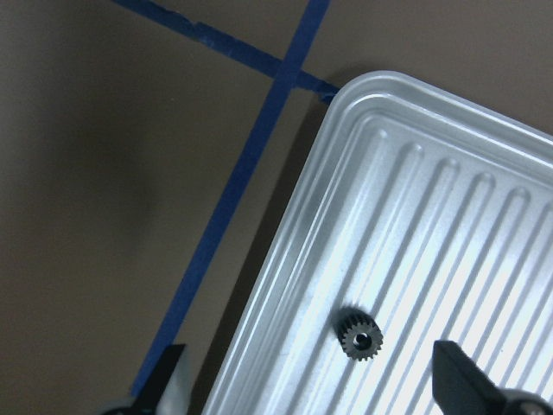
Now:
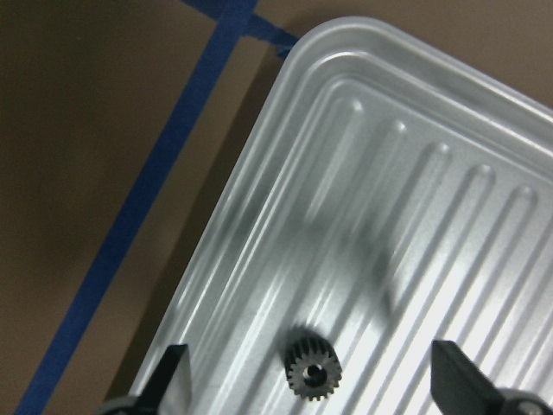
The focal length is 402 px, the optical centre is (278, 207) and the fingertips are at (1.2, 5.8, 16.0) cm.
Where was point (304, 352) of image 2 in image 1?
[354, 324]
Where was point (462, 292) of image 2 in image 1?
[474, 273]
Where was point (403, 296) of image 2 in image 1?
[428, 279]
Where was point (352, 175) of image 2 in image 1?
[383, 187]
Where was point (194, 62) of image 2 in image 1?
[258, 110]
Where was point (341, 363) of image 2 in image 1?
[382, 331]
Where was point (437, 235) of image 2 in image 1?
[452, 230]
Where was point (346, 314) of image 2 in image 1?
[383, 294]
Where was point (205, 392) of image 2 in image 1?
[277, 359]
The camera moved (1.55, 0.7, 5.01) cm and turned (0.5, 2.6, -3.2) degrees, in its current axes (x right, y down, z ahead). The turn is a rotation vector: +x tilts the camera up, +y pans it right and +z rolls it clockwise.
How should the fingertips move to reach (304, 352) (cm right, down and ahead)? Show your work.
In image 1: (354, 324)
Lens distortion: small
With the camera's turn undone = (354, 324) rotated by (-0.5, -2.6, 3.2) degrees = (329, 331)
Parallax in x = 329 - 304 = 25 px
Pixels from centre = 329 - 278 = 51 px
Depth = (focal length * move right - pixels from centre * move ahead) / parallax = (402 * 1.55 - 51 * 5.01) / 25 = (623.1 - 255.51) / 25 = 367.59 / 25 = 14.7 cm
Right of the camera = (x - centre x) * depth / focal length = (304 - 278) * 14.7 / 402 = 1.0 cm
Down from the camera = (y - centre y) * depth / focal length = (352 - 207) * 14.7 / 402 = 5.3 cm
From the fingertips = (right, down, depth) - fingertips = (1.0, 5.3, 14.7) - (1.2, 5.8, 16.0) = (-0.2, -0.5, -1.3) cm
Between the fingers? yes
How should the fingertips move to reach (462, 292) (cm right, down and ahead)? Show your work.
In image 1: (474, 273)
Lens distortion: small
With the camera's turn undone = (474, 273) rotated by (-0.5, -2.6, 3.2) degrees = (448, 285)
Parallax in x = 448 - 462 = -14 px
Pixels from centre = 448 - 278 = 170 px
Depth = (focal length * move right - pixels from centre * move ahead) / parallax = (402 * 1.55 - 170 * 5.01) / (-14) = (623.1 - 851.7) / (-14) = -228.6 / (-14) = 16.3 cm
Right of the camera = (x - centre x) * depth / focal length = (462 - 278) * 16.3 / 402 = 7.5 cm
Down from the camera = (y - centre y) * depth / focal length = (292 - 207) * 16.3 / 402 = 3.4 cm
From the fingertips = (right, down, depth) - fingertips = (7.5, 3.4, 16.3) - (1.2, 5.8, 16.0) = (6.3, -2.4, 0.3) cm
Between the fingers? no
